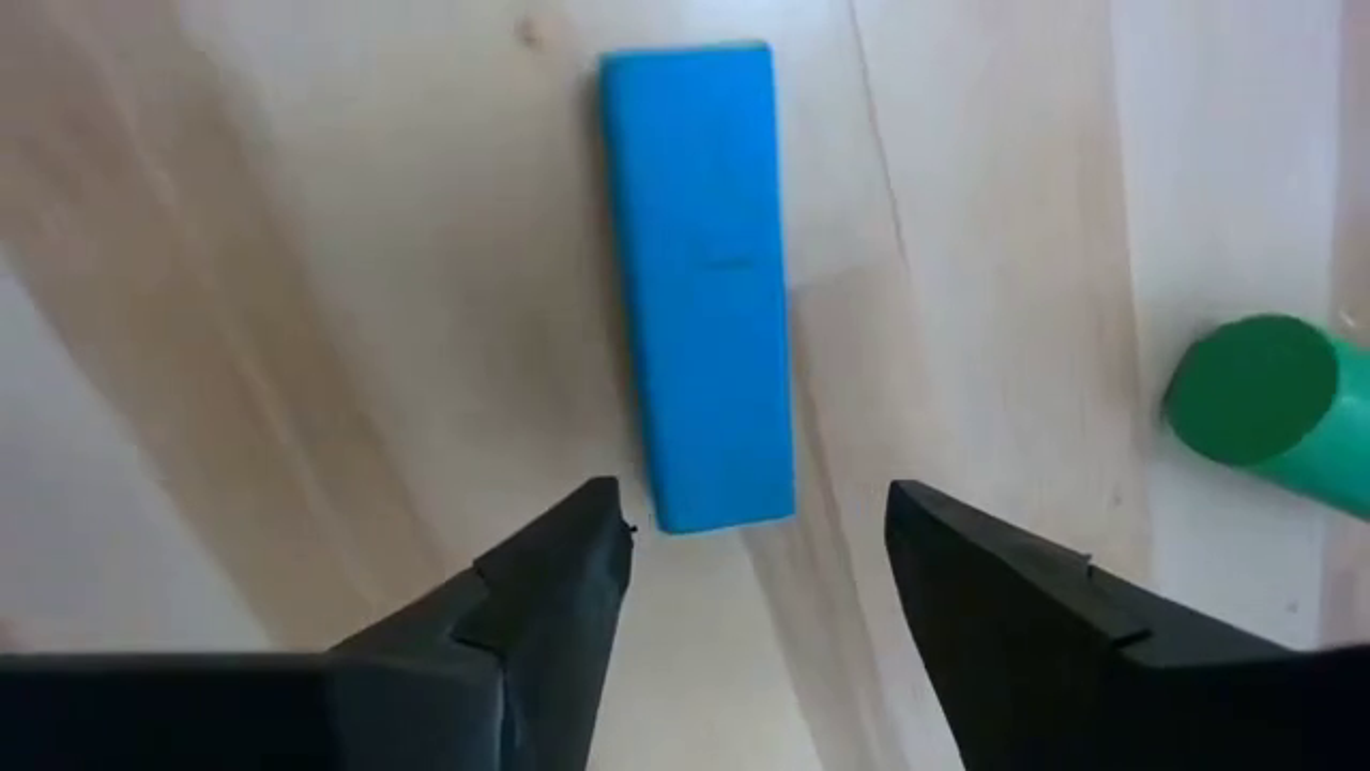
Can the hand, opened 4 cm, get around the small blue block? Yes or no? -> yes
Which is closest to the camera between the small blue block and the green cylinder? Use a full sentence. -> In the depth comparison of the small blue block and the green cylinder, the closer one is the small blue block.
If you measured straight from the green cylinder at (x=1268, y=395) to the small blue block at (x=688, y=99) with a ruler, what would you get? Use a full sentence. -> The straight-line distance between the green cylinder at (x=1268, y=395) and the small blue block at (x=688, y=99) is 11.3 cm.
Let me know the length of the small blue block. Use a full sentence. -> The overall length of the small blue block works out to 7.7 cm.
